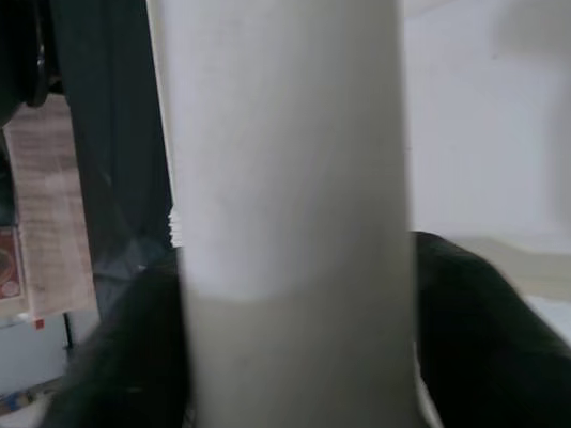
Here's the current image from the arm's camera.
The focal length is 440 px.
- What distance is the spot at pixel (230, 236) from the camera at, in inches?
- About 2.4 in
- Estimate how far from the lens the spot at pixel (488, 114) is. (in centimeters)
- About 16.5 cm
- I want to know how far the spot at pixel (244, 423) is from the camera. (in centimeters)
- About 6.4 cm
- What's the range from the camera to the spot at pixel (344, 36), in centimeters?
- About 6.0 cm
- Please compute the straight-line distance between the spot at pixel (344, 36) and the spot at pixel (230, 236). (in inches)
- About 1.3 in
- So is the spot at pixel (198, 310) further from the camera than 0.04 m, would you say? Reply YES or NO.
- YES
